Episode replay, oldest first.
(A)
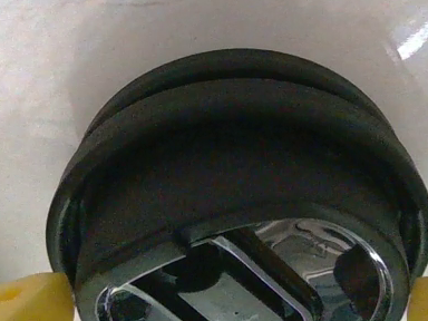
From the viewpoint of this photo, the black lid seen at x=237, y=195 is 0.072 meters away.
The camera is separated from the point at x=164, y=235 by 0.073 meters.
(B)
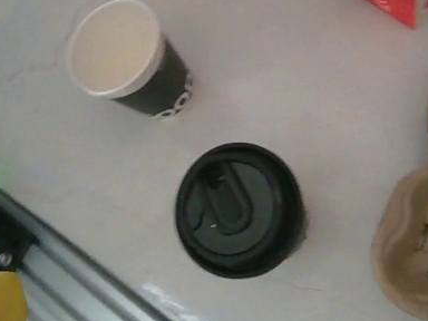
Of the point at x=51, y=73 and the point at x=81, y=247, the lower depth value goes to the point at x=81, y=247.
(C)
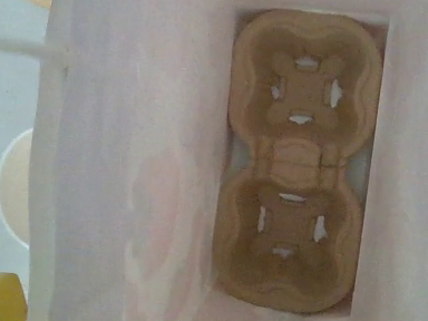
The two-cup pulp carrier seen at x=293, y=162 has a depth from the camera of 0.317 meters.
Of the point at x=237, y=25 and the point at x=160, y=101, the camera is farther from the point at x=237, y=25.
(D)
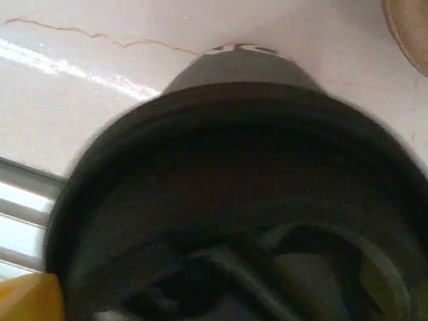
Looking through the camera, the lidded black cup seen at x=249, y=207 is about 0.069 meters away.
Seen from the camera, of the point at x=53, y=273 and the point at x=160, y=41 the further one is the point at x=160, y=41.
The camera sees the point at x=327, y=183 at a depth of 0.074 meters.
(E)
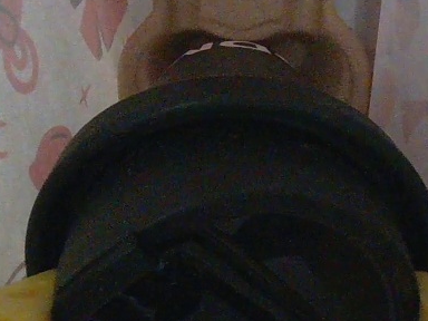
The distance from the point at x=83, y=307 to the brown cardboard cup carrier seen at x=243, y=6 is 0.138 meters.
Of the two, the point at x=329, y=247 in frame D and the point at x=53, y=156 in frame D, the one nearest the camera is the point at x=329, y=247 in frame D.
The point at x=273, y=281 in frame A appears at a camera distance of 0.082 meters.
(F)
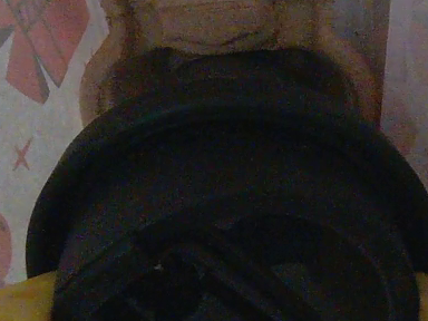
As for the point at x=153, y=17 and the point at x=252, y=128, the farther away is the point at x=153, y=17.
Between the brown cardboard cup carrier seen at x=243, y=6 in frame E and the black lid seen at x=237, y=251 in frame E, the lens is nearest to the black lid.
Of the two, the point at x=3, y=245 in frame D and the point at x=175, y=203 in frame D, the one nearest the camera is the point at x=175, y=203 in frame D.
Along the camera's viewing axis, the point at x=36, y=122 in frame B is 0.523 meters out.
